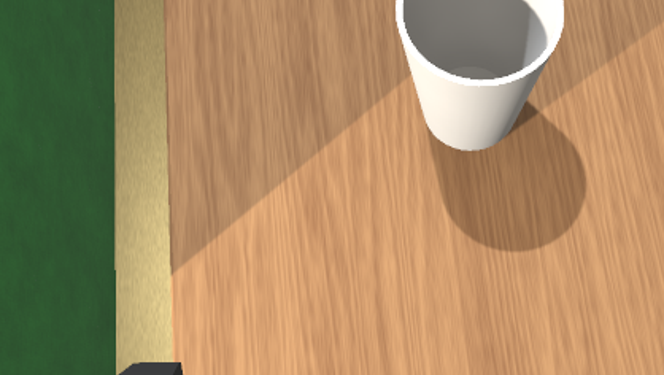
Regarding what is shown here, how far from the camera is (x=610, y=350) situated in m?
0.426

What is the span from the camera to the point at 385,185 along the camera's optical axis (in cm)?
46.9

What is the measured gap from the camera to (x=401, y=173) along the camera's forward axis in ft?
1.544

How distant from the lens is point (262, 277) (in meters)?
0.460

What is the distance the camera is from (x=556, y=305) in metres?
0.437

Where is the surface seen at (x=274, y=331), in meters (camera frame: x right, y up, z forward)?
(-0.029, -0.075, 0.450)

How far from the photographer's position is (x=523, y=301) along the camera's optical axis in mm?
440

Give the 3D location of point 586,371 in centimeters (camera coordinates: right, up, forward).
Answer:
(13.1, -9.5, 42.4)

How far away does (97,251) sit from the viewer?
1365 millimetres

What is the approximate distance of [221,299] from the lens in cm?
45.9
